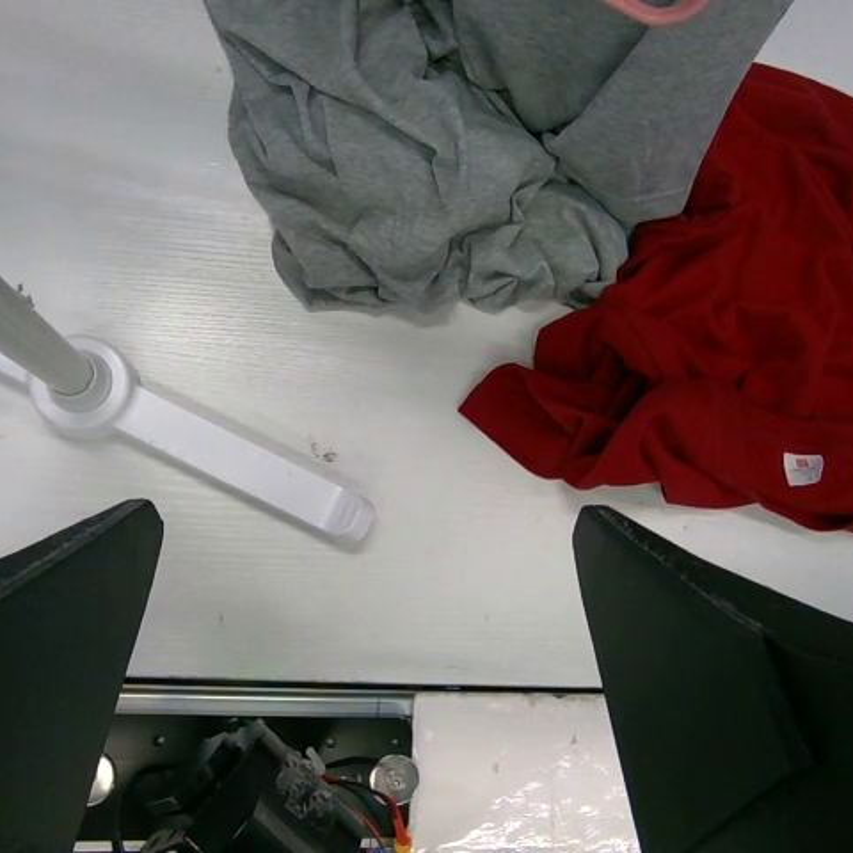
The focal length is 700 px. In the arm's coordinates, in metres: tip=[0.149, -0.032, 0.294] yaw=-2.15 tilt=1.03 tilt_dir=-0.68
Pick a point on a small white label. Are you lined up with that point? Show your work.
Small white label: pixel (800, 466)
Where the gripper would land, going straight down: (309, 525)
Offset right in the picture ≈ 0.318 m
Offset up in the picture ≈ 0.040 m
Picture right, in the arm's axes = (cos(yaw), sin(yaw)) = (cos(-2.15), sin(-2.15)) = (-0.547, -0.837)
Picture up, in the arm's axes = (-sin(yaw), cos(yaw)) = (0.837, -0.547)
Move = offset right × picture right + offset up × picture up = 0.318 × (-0.547, -0.837) + 0.040 × (0.837, -0.547) = (-0.140, -0.288) m
New position = tip + move = (0.149, -0.032) + (-0.140, -0.288) = (0.009, -0.320) m
Length of the move = √((-0.140)² + (-0.288)²) = 0.320 m
Lined up (within 0.02 m)? 0.320 ≥ 0.02, so no
